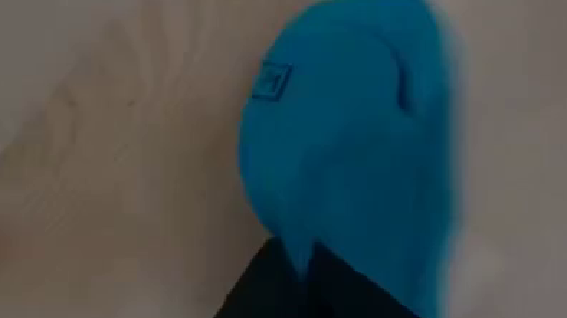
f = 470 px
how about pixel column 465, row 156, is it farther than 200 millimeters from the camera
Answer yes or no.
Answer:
no
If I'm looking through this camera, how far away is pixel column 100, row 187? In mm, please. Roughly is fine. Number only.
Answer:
115
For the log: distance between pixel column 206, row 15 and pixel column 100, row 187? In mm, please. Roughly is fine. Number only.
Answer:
52
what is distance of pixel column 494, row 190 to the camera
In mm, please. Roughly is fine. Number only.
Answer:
130
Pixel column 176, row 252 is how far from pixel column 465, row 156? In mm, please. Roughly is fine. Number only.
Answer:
81
